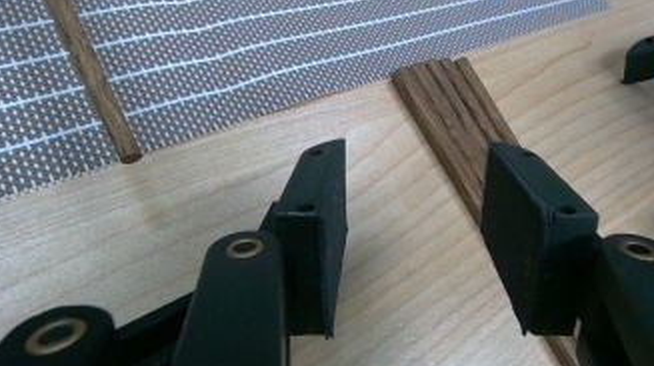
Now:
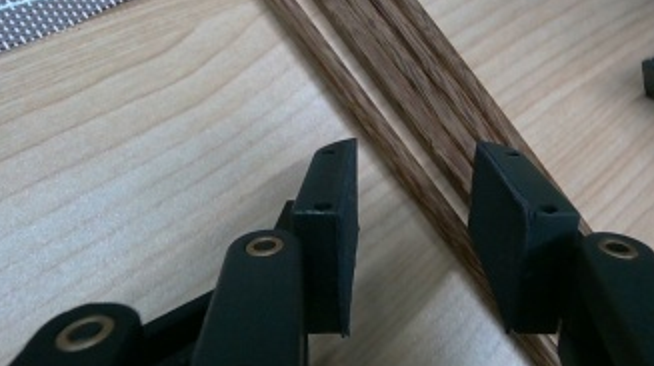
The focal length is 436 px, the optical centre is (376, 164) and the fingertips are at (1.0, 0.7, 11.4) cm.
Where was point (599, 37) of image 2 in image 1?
[636, 180]
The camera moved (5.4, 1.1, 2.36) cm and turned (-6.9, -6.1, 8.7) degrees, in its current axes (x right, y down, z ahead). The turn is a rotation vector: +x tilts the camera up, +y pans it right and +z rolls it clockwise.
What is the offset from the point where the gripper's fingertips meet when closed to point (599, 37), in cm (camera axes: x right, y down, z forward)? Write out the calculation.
In image 1: (636, 180)
Lens distortion: small
With the camera's turn undone = (636, 180) rotated by (6.9, 6.1, -8.7) degrees = (701, 80)
Disparity in x = 701 - 599 = 102 px
Pixels from centre = 701 - 376 = 325 px
Depth = (focal length * move right - pixels from centre * move ahead) / disparity = (436 * 5.4 - 325 * 2.36) / 102 = (2354.4 - 767) / 102 = 1587.4 / 102 = 15.6 cm
Right of the camera = (x - centre x) * depth / focal length = (599 - 376) * 15.6 / 436 = 8.0 cm
Down from the camera = (y - centre y) * depth / focal length = (37 - 164) * 15.6 / 436 = -4.5 cm
Offset = (right, down, depth) - fingertips = (8.0, -4.5, 15.6) - (1.0, 0.7, 11.4) = (7.0, -5.2, 4.2) cm
Would the fingertips close on that exact spot? no
